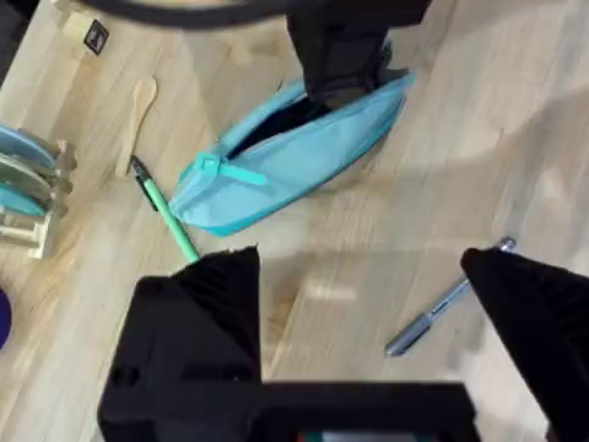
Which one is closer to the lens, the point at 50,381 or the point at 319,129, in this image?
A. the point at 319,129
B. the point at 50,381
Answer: A. the point at 319,129
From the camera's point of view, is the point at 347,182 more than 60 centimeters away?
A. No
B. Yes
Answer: A. No
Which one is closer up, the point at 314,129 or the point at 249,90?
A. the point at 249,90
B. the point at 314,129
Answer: B. the point at 314,129
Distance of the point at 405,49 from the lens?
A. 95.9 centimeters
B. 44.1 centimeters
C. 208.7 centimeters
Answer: B. 44.1 centimeters
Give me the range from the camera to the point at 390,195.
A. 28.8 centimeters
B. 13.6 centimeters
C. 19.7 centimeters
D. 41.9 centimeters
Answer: D. 41.9 centimeters
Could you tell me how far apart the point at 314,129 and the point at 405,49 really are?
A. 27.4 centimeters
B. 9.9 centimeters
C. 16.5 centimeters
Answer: C. 16.5 centimeters
